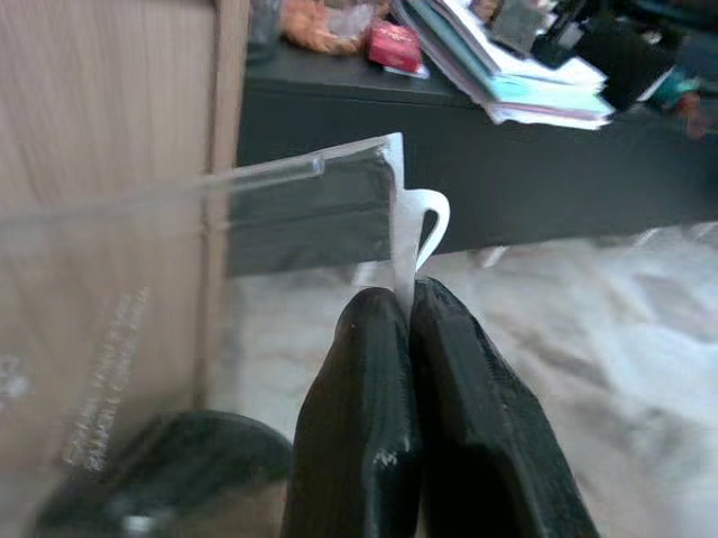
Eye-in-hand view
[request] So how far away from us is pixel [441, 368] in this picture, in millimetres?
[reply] About 65 mm.
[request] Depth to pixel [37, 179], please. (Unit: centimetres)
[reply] About 28.2 cm.
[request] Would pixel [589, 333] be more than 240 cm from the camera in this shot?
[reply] No.
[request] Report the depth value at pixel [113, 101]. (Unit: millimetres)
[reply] About 261 mm.
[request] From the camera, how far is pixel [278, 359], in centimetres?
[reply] About 86.2 cm.
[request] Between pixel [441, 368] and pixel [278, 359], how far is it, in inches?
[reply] About 32.7 in.
